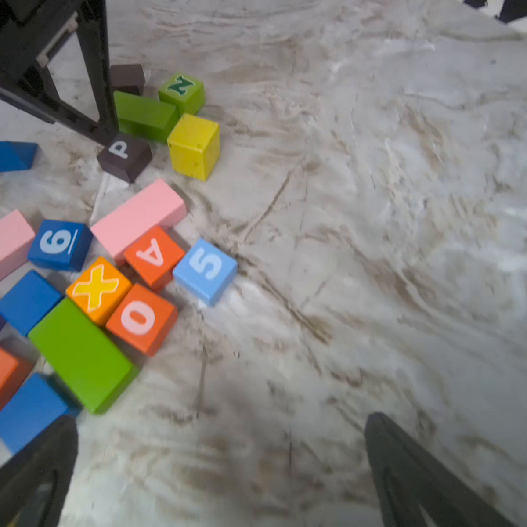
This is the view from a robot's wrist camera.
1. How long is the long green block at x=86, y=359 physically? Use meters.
Somewhere around 0.061 meters.
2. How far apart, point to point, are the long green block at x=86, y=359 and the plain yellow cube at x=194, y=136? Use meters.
~0.152 meters
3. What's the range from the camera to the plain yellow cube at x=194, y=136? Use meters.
0.211 meters.
